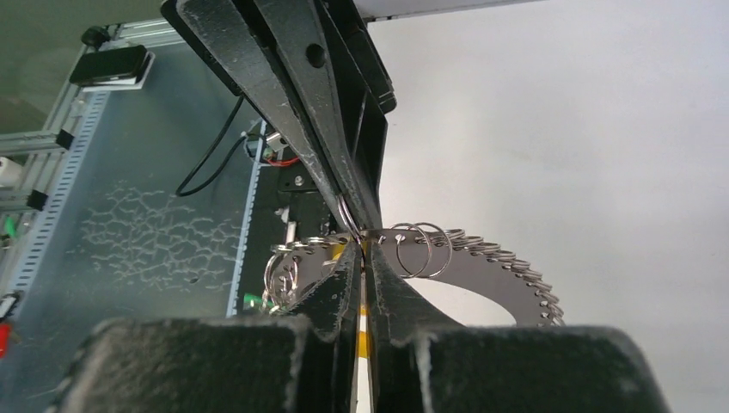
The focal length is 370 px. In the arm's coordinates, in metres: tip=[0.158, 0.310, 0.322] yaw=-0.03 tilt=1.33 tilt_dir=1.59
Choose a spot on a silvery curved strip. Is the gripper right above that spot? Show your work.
Silvery curved strip: pixel (494, 277)
Where the gripper would land: (420, 334)
Error right in the picture ~ 0.053 m
Error up in the picture ~ -0.007 m (measured parallel to the ground, though from here the point appears above the landing spot)
Picture right, in the arm's axes = (cos(yaw), sin(yaw)) = (cos(-0.03), sin(-0.03)) = (1.000, -0.030)
Picture up, in the arm's axes = (-sin(yaw), cos(yaw)) = (0.030, 1.000)
Move = error right * picture right + error up * picture up = 0.053 * (1.000, -0.030) + (-0.007) * (0.030, 1.000) = (0.053, -0.009) m
New position = tip + move = (0.158, 0.310) + (0.053, -0.009) = (0.211, 0.301) m
Distance to move = sqrt(0.053**2 + (-0.009)**2) = 0.054 m
Lined up (within 0.02 m)? 0.054 >= 0.02, so no
